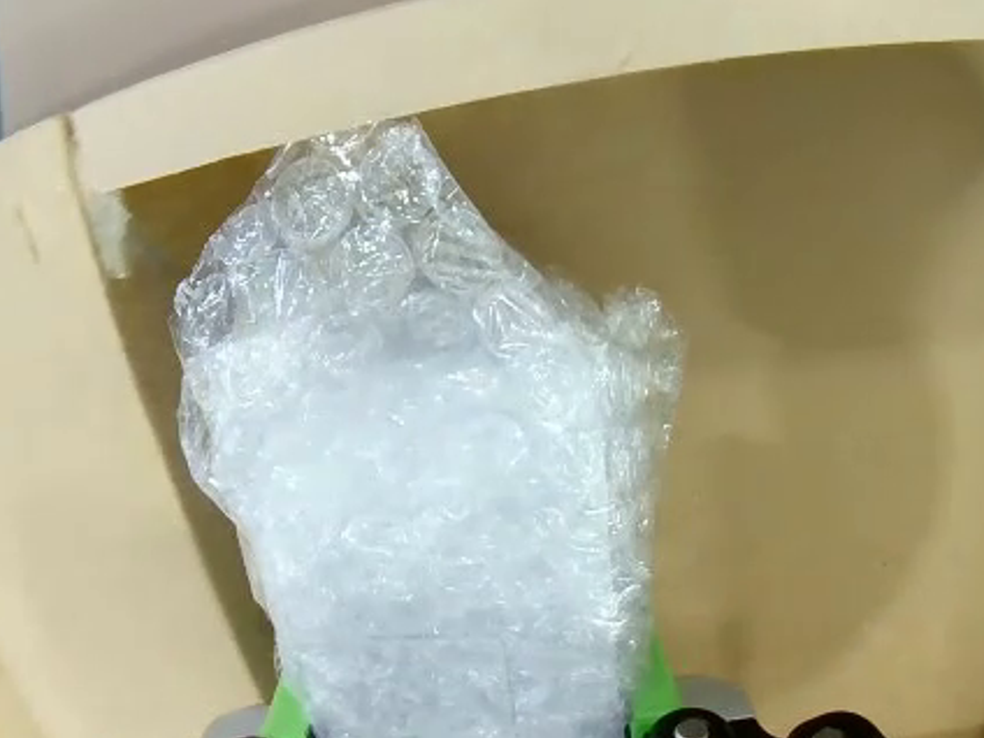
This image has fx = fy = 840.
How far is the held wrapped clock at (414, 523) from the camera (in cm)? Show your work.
True size ≈ 5.9 cm
Edges: (213, 499), (648, 551)
Apparent size = √((648 - 213)² + (551 - 499)²) = 438 px
Distance = focal length × true size / apparent size = 840 × 5.9 / 438 = 11.3 cm
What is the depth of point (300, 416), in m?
0.10
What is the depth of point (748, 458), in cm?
20.2
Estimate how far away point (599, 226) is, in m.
0.19
